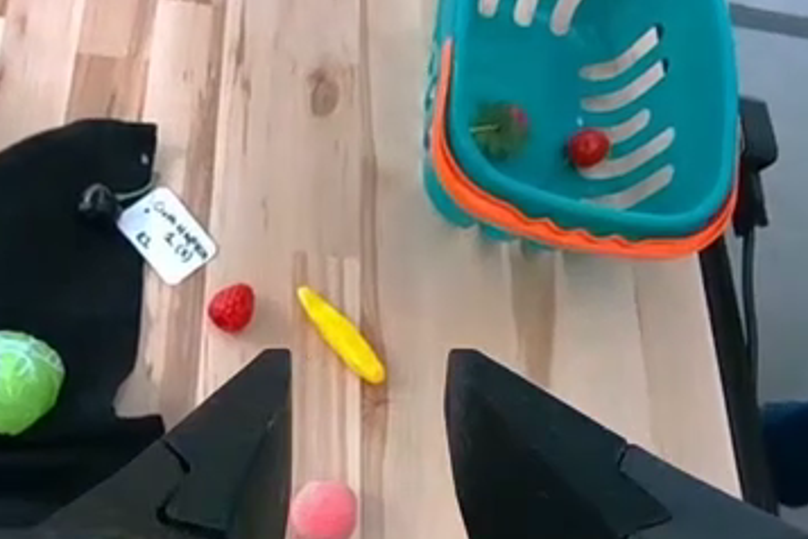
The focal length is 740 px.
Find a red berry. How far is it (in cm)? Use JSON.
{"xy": [589, 148], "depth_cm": 46.7}
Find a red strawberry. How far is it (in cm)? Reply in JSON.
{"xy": [231, 306], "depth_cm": 38.7}
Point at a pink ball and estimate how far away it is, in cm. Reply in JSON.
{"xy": [322, 506], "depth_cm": 36.1}
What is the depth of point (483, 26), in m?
0.510
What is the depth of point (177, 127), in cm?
43.9
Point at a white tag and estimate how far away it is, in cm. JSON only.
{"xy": [161, 229], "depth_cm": 41.1}
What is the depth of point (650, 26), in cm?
47.5
